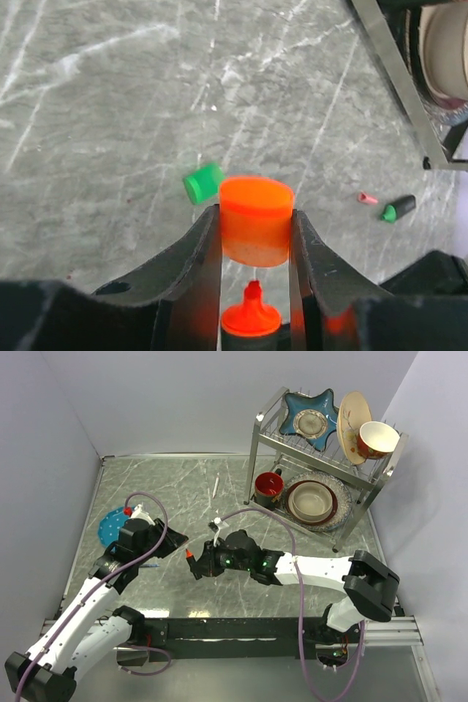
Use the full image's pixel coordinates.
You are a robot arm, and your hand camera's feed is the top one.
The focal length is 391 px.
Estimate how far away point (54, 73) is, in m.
0.257
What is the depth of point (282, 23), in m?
0.396
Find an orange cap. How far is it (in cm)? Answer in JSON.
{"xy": [256, 217], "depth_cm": 13.6}
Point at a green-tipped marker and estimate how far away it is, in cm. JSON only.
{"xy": [396, 210], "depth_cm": 56.6}
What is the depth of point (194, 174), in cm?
32.9
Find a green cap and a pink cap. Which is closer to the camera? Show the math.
Green cap: at (203, 184), depth ≈ 33.0 cm
Pink cap: at (366, 197), depth ≈ 52.1 cm
Comparison: 33.0 < 52.1
Closer: green cap
